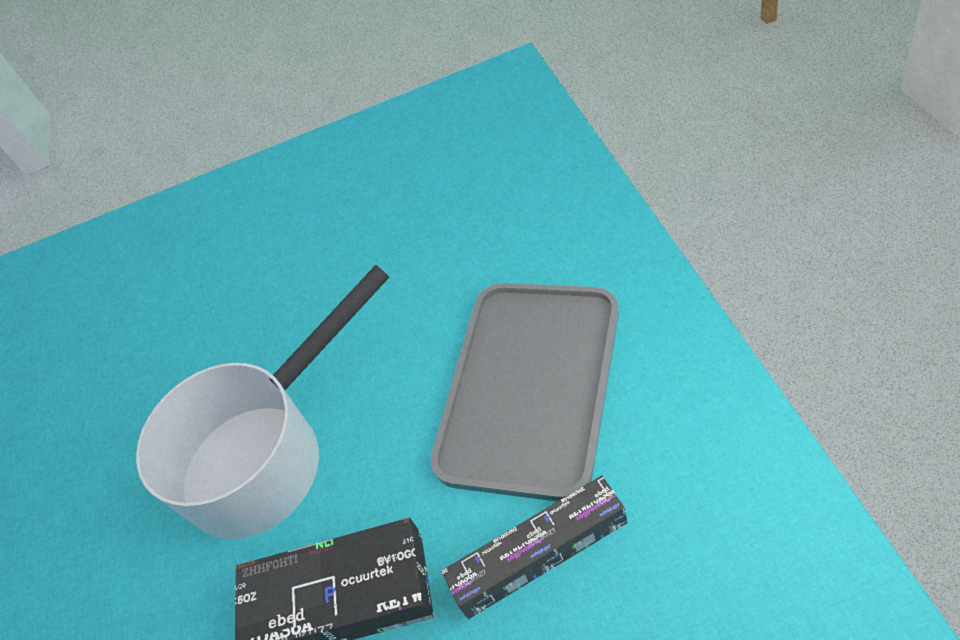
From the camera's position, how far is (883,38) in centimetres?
213.7

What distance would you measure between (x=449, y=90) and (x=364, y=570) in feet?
2.56

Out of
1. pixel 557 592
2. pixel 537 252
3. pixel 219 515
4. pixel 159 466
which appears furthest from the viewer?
pixel 537 252

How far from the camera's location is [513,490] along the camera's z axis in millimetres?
832

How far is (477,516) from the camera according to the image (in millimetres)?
838

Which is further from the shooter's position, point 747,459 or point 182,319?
point 182,319

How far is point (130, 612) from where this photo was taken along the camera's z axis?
0.86m

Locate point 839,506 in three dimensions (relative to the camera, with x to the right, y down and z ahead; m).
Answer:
(0.339, 0.176, 0.764)

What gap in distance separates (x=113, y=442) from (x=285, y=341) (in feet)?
0.79

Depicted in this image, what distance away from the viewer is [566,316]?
96.1cm

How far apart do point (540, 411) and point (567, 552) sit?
0.552 feet

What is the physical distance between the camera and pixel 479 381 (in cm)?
93.3

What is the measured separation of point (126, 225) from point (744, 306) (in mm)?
1218

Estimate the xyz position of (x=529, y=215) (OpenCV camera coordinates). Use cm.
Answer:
(6.6, -13.9, 107.7)

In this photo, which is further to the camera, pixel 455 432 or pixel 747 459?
pixel 455 432

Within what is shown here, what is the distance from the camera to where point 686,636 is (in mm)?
726

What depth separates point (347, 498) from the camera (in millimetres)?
883

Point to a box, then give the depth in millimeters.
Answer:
(534, 547), 763 millimeters
